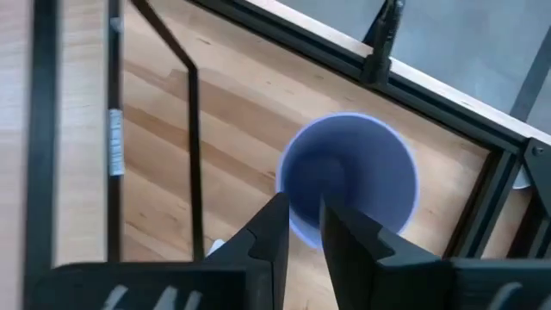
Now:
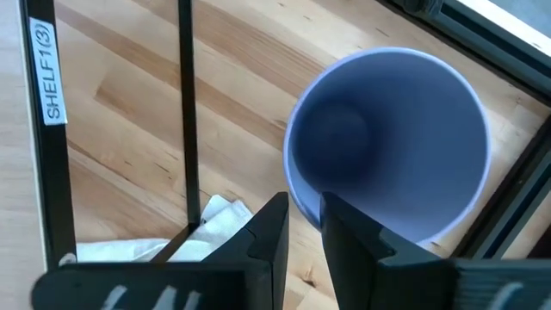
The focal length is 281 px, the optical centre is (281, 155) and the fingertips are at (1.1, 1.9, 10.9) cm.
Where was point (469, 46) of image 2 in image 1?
[415, 107]
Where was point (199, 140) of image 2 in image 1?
[204, 193]
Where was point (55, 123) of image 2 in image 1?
[117, 175]
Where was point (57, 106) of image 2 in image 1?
[119, 162]
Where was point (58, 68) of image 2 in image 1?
[122, 138]
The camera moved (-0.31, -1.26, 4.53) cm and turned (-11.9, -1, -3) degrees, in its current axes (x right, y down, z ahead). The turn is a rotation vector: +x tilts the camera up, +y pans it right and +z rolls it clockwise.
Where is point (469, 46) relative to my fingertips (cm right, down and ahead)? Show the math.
Match in image 1: (415, 107)
Lens distortion: small
Corrected for the turn = (415, 107) rotated by (11.9, 1, 3) degrees = (433, 51)
Disparity in x = 433 - 469 = -36 px
Pixels from centre = 433 - 281 = 152 px
Depth = (focal length * move right - pixels from centre * move ahead) / disparity = (281 * (-0.31) - 152 * 4.53) / (-36) = (-87.11 - 688.56) / (-36) = -775.67 / (-36) = 21.5 cm
Right of the camera ≈ 14.6 cm
Down from the camera ≈ -8.5 cm
From the fingertips = (right, down, depth) - fingertips = (14.6, -8.5, 21.5) - (1.1, 1.9, 10.9) = (13.5, -10.4, 10.6) cm
Is that point where the fingertips would close? no
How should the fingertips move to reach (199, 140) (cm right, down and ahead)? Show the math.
Match in image 1: (204, 193)
Lens distortion: small
Corrected for the turn = (204, 193) rotated by (11.9, 1, 3) degrees = (209, 130)
Disparity in x = 209 - 199 = 10 px
Pixels from centre = 209 - 281 = -72 px
Depth = (focal length * move right - pixels from centre * move ahead) / disparity = (281 * (-0.31) - (-72) * 4.53) / 10 = (-87.11 - (-326.16)) / 10 = 239.05 / 10 = 23.9 cm
Right of the camera = (x - centre x) * depth / focal length = (199 - 281) * 23.9 / 281 = -7.0 cm
Down from the camera = (y - centre y) * depth / focal length = (140 - 155) * 23.9 / 281 = -1.3 cm
From the fingertips = (right, down, depth) - fingertips = (-7.0, -1.3, 23.9) - (1.1, 1.9, 10.9) = (-8.1, -3.2, 13.0) cm
Is that point where the fingertips would close? no
